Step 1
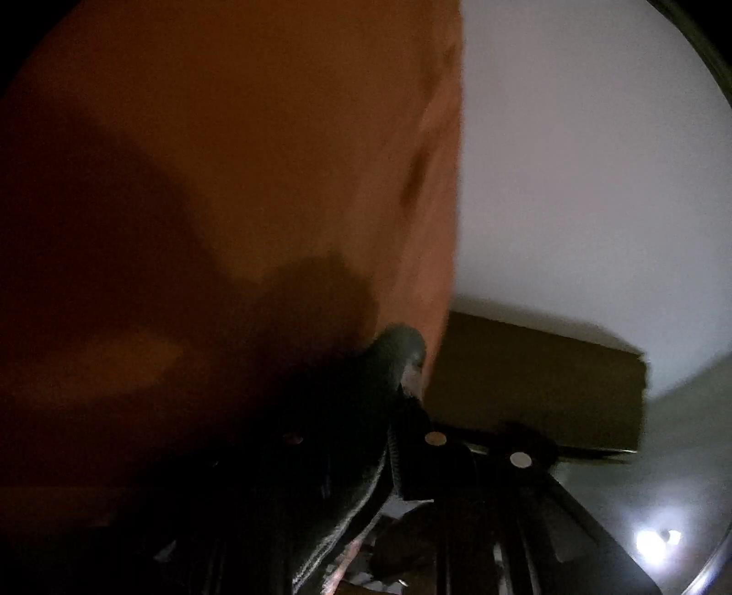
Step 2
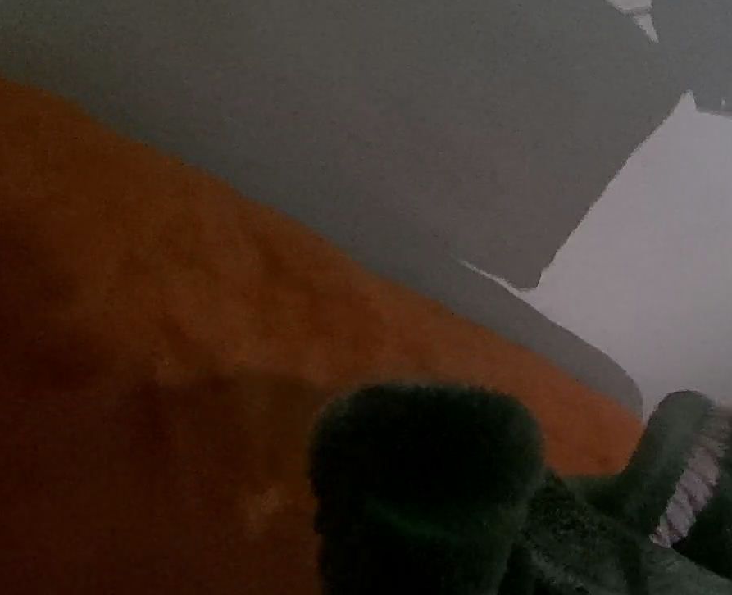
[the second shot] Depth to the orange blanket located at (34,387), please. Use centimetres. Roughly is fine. ~34 centimeters
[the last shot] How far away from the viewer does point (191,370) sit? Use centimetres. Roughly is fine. ~42 centimeters
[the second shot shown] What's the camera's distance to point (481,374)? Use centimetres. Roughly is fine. ~63 centimeters
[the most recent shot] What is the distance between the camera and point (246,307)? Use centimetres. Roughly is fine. ~50 centimeters
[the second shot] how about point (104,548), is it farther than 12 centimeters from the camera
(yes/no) yes
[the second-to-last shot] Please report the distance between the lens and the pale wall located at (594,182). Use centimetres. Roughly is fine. ~50 centimeters
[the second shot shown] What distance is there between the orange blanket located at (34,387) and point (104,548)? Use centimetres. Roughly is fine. ~14 centimeters
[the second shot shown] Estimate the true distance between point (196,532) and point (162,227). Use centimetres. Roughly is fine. ~31 centimeters
